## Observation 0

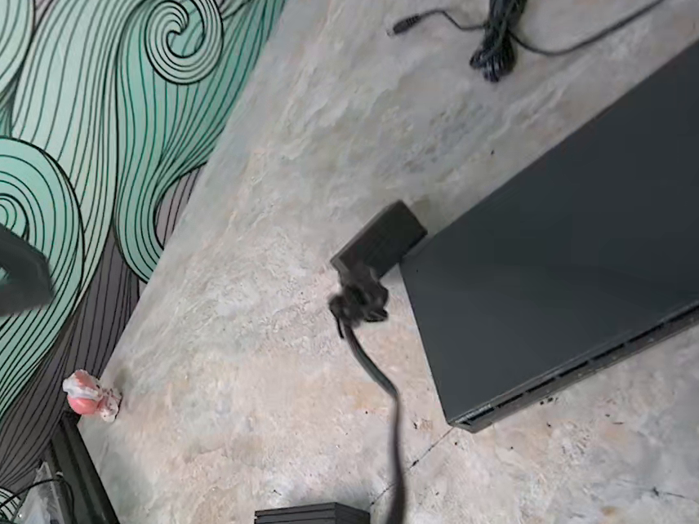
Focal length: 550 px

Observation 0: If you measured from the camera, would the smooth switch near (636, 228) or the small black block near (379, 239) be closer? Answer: the smooth switch
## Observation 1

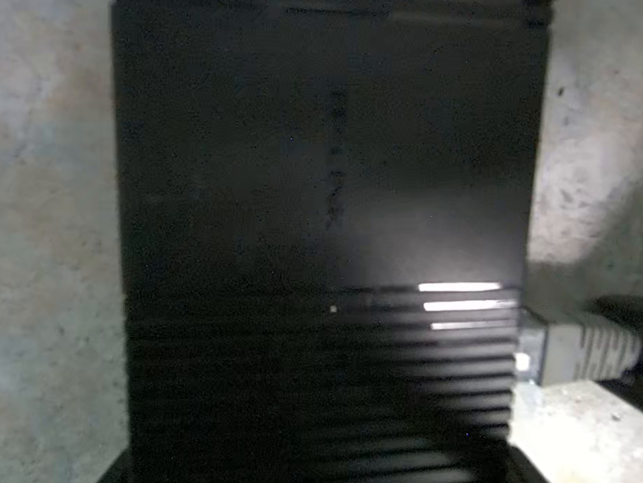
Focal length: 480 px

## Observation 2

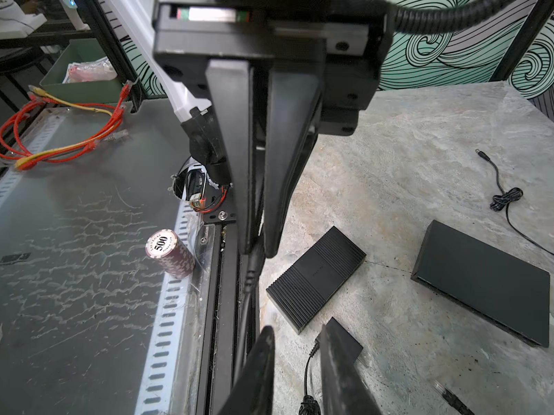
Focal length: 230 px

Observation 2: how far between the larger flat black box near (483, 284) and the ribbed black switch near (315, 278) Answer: 0.23 m
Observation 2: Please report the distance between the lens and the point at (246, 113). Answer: 0.10 m
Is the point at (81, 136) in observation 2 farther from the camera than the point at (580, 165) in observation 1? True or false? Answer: true
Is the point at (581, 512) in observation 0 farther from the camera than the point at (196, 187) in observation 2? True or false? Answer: false
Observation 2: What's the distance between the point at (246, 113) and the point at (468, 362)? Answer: 0.38 m
